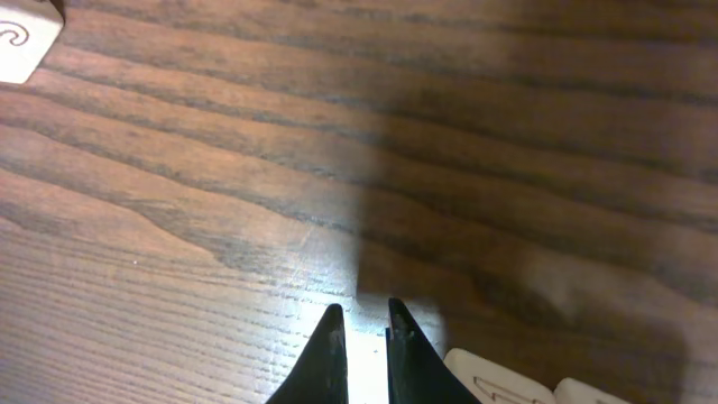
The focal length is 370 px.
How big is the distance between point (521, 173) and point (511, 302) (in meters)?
0.035

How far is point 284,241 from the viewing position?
0.112m

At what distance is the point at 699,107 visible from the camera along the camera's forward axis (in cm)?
8.3

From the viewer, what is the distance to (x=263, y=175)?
11.0 cm

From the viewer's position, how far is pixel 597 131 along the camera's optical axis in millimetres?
89

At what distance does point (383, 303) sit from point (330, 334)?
0.035m

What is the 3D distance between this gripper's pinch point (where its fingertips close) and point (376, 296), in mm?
16

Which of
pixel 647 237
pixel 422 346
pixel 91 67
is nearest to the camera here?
pixel 422 346

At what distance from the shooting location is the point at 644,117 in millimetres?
86

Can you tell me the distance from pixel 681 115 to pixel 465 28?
5.4 centimetres

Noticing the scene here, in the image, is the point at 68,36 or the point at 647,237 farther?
the point at 68,36

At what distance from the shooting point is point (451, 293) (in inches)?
4.03

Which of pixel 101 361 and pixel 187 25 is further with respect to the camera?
pixel 101 361

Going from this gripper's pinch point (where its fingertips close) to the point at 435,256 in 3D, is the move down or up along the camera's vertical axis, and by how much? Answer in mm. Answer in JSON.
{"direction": "up", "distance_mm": 19}

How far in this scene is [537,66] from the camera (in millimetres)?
90

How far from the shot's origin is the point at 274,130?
0.351ft

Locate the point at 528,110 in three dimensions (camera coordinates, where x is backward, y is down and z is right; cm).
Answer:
(-9.1, -2.3, 4.4)

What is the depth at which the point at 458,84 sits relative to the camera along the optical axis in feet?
0.309

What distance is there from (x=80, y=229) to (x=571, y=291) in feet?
0.522

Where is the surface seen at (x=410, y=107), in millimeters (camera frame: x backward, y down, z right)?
(-98, -25, 15)

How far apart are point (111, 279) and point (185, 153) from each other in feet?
0.185

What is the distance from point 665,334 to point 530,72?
0.246ft

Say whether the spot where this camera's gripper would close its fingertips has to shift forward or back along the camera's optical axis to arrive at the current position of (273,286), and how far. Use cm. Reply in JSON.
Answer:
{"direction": "forward", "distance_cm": 2.0}

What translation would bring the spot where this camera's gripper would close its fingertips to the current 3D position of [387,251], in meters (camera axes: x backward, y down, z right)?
(-0.010, -0.020, 0.009)

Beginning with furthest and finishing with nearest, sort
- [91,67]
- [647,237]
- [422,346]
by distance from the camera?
1. [91,67]
2. [647,237]
3. [422,346]

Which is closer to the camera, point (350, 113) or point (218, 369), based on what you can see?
point (350, 113)

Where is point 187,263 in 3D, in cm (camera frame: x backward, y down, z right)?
(-12.1, 2.1, -5.6)
